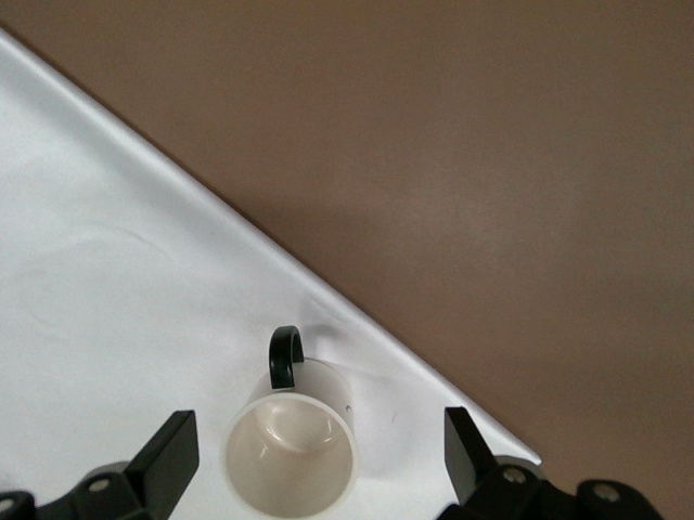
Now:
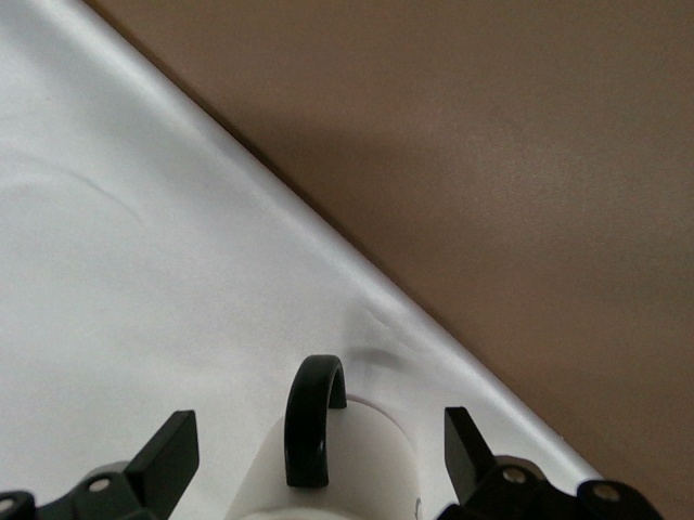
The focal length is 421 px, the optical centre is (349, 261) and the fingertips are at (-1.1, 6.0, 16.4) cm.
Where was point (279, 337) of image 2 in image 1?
[257, 320]
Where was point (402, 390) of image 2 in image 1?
[338, 350]
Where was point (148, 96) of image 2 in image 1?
[175, 183]
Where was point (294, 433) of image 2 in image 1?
[275, 356]
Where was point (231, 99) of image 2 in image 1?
[228, 183]
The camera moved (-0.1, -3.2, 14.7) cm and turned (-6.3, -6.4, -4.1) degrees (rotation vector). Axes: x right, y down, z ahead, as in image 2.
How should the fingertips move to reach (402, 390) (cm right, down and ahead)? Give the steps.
Match in image 1: (338, 350)
Lens distortion: small
Without the rotation = (338, 350) rotated by (6.3, 6.4, 4.1) degrees = (380, 303)
Parallax in y = 303 - 390 = -87 px
Pixels from centre = 303 - 261 = 42 px
Depth = (focal length * move down - pixels from centre * move ahead) / parallax = (421 * (-3.2) - 42 * 14.7) / (-87) = (-1347.2 - 617.4) / (-87) = -1964.6 / (-87) = 22.6 cm
Right of the camera = (x - centre x) * depth / focal length = (402 - 349) * 22.6 / 421 = 2.8 cm
Down from the camera = (y - centre y) * depth / focal length = (390 - 261) * 22.6 / 421 = 6.9 cm
Offset = (right, down, depth) - fingertips = (2.8, 6.9, 22.6) - (-1.1, 6.0, 16.4) = (3.9, 0.9, 6.2) cm
Would closing now pinch that exact spot? no
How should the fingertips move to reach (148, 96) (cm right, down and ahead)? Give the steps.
Match in image 1: (175, 183)
Lens distortion: small
Without the rotation = (175, 183) rotated by (6.3, 6.4, 4.1) degrees = (231, 127)
Parallax in x = 231 - 148 = 83 px
Pixels from centre = 231 - 349 = -118 px
Depth = (focal length * move right - pixels from centre * move ahead) / parallax = (421 * (-0.1) - (-118) * 14.7) / 83 = (-42.1 - (-1734.6)) / 83 = 1692.5 / 83 = 20.4 cm
Right of the camera: about -9.9 cm
Down from the camera: about -8.1 cm
Offset = (right, down, depth) - fingertips = (-9.9, -8.1, 20.4) - (-1.1, 6.0, 16.4) = (-8.8, -14.1, 4.0) cm
Would closing now pinch that exact spot? no
